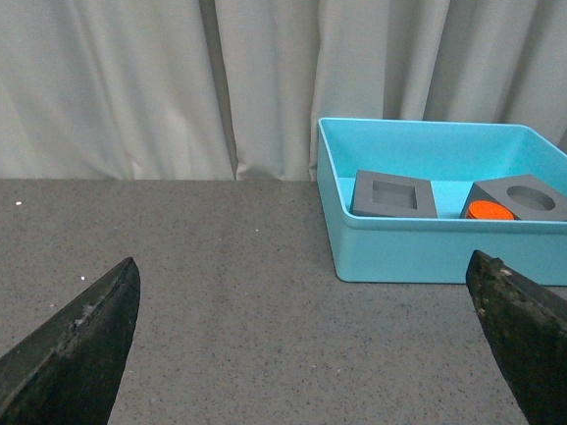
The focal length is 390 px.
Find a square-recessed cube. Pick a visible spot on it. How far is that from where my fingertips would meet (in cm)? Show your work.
Where the fingertips would meet: at (301, 267), depth ≈ 10.2 cm
Square-recessed cube: at (383, 194), depth ≈ 47.2 cm
Forward = object depth - fingertip depth = 47.2 - 10.2 = 37.0 cm
Right of the fingertips ≈ 13.6 cm
Down from the fingertips ≈ -2.0 cm
Straight-line distance = √(forward² + right² + down²) = √(37.0² + 13.6² + (-2.0)²) = 39.5 cm
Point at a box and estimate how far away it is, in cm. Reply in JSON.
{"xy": [538, 255], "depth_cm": 41.8}
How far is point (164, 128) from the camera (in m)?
0.58
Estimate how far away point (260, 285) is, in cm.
44.6
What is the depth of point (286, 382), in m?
0.35
